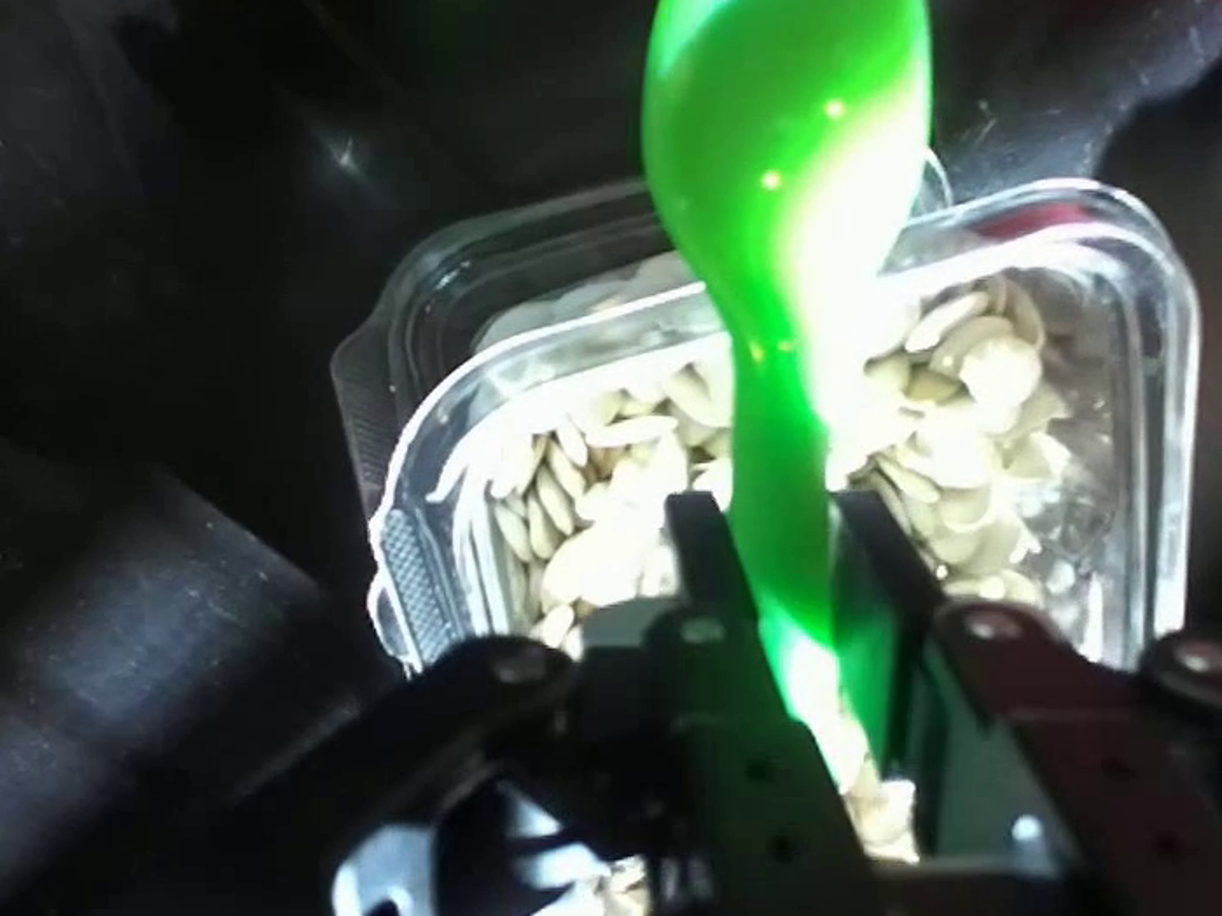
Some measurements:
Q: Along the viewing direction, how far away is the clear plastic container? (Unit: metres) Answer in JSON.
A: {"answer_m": 0.252}
